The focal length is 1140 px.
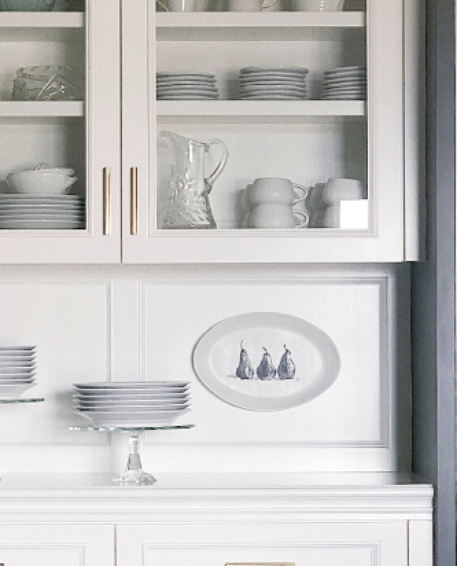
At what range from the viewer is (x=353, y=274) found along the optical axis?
3025 millimetres

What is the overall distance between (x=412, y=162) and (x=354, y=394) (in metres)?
0.65

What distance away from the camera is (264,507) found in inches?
101

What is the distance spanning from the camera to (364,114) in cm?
276

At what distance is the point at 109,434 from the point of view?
298cm

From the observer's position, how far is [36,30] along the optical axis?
2783 millimetres

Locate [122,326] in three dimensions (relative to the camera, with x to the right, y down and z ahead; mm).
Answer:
(-279, 114, 2993)

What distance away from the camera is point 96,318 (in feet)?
9.83

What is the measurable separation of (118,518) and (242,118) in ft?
3.30

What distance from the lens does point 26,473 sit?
294cm

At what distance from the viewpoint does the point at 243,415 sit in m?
2.99

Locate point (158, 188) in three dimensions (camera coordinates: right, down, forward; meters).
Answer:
(-0.17, -0.22, 2.75)

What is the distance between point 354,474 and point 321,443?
14 centimetres

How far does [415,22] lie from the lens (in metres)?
2.76

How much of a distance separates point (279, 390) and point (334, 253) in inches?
17.7

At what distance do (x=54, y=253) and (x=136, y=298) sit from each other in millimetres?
341

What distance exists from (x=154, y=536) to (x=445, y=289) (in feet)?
2.87

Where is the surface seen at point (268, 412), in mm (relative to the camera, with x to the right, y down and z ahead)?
(105, 343, 2991)
